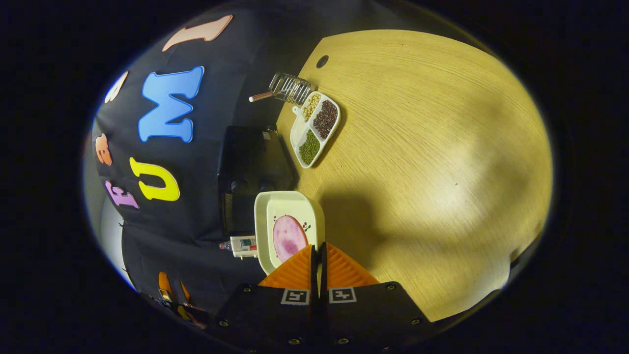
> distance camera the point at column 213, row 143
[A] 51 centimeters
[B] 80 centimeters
A
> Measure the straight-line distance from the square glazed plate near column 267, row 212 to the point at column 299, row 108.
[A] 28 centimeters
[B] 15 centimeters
A
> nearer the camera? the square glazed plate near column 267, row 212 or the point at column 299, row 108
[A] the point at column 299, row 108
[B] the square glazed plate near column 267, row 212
B
